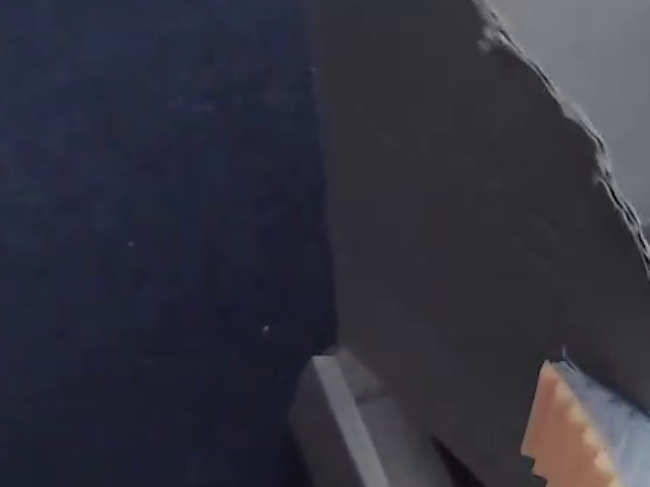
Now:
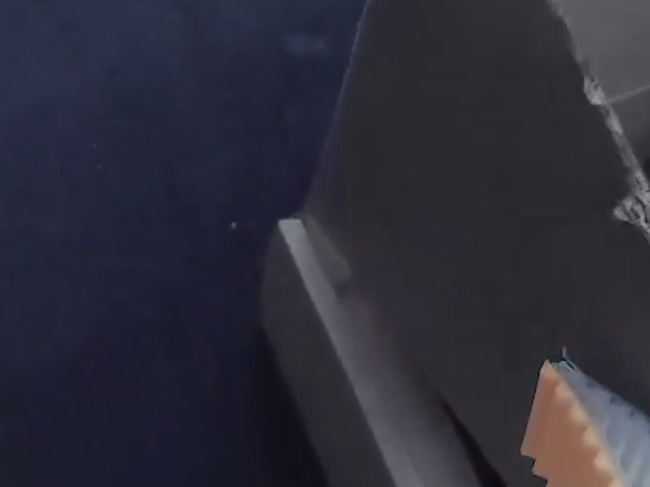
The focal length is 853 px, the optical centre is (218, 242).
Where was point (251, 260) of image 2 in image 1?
[283, 363]
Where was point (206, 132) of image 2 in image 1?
[242, 234]
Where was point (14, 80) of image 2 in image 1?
[51, 173]
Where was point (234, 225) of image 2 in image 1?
[266, 328]
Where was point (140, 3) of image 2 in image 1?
[177, 96]
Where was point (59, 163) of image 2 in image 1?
[96, 261]
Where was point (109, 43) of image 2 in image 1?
[146, 138]
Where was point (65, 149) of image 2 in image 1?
[102, 247]
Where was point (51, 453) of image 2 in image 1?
out of view
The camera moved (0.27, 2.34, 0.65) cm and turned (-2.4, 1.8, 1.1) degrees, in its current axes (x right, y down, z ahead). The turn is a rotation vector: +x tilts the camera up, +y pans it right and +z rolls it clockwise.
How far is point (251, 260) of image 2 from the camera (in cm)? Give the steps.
Same point in image 1: (283, 363)
Lens distortion: small
Without the rotation = (283, 363) rotated by (2.4, -1.8, -1.1) degrees = (258, 326)
Disparity in y = 326 - 260 = 66 px
Pixels from centre = 326 - 242 = 84 px
Depth = (focal length × move down - pixels from centre × move ahead) / disparity = (853 × 2.34 - 84 × 0.65) / 66 = (1996.02 - 54.6) / 66 = 1941.42 / 66 = 29.4 cm
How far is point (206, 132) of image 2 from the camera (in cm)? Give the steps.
Same point in image 1: (242, 234)
Lens distortion: small
Without the rotation = (242, 234) rotated by (2.4, -1.8, -1.1) degrees = (215, 198)
Disparity in y = 198 - 132 = 66 px
Pixels from centre = 198 - 242 = -44 px
Depth = (focal length × move down - pixels from centre × move ahead) / disparity = (853 × 2.34 - (-44) × 0.65) / 66 = (1996.02 - (-28.6)) / 66 = 2024.62 / 66 = 30.7 cm
